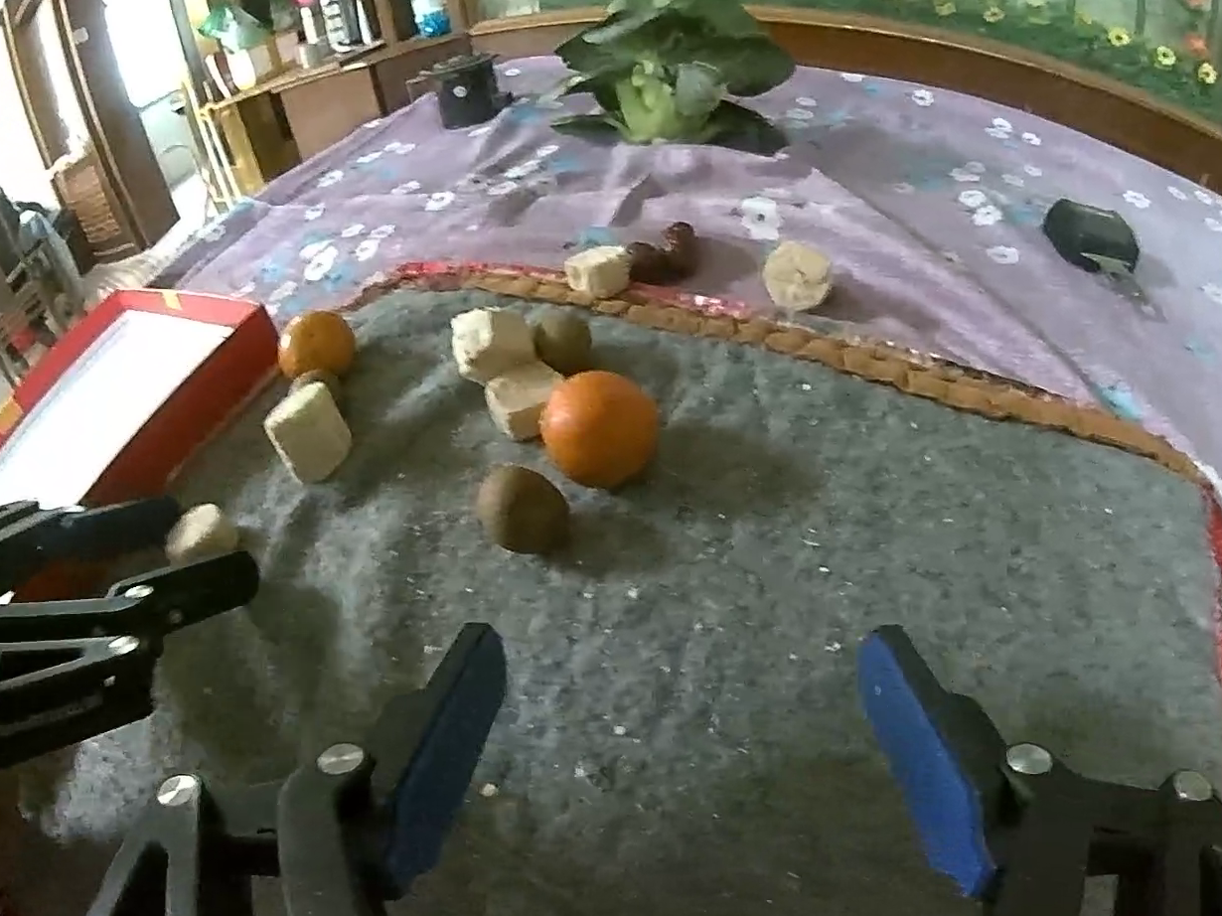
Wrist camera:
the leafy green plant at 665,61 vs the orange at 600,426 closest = the orange
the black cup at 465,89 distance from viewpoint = 0.438 m
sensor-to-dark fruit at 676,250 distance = 0.255 m
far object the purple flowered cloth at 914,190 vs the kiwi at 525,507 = the purple flowered cloth
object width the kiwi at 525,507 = 0.027 m
